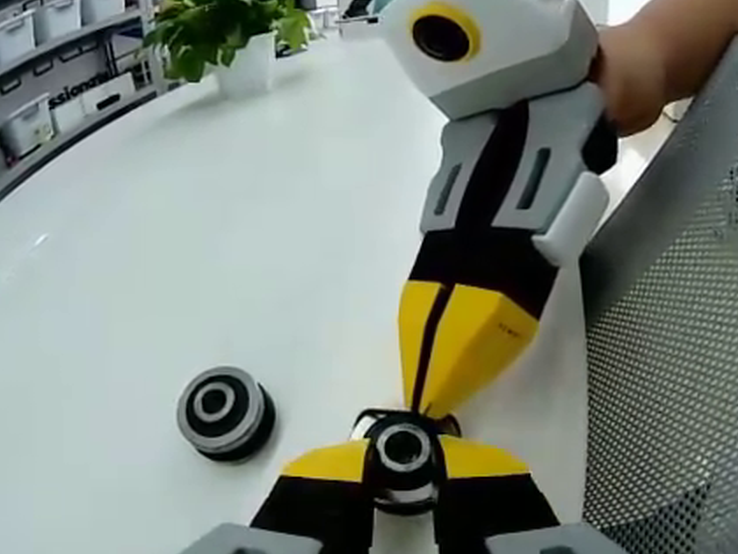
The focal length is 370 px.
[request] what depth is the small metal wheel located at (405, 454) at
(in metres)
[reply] 0.126 metres
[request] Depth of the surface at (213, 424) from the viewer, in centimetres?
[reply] 13.6 centimetres
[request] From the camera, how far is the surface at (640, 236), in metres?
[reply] 0.179 metres
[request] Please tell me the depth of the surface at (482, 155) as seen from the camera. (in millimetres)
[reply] 145 millimetres
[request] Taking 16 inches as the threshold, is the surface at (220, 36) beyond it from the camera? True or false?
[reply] True
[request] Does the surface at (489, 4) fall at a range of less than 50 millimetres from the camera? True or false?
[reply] False
